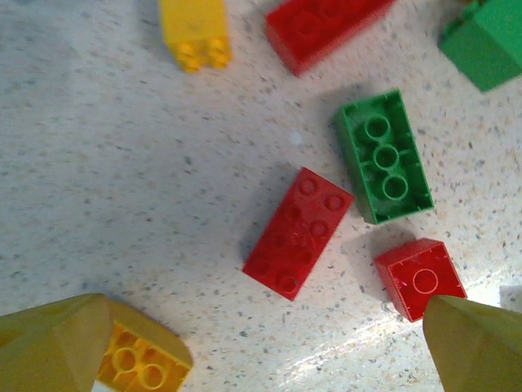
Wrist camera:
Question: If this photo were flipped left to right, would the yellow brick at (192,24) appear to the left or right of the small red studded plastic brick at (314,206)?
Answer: Right

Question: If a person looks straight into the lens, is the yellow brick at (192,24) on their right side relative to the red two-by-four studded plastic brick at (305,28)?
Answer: Yes

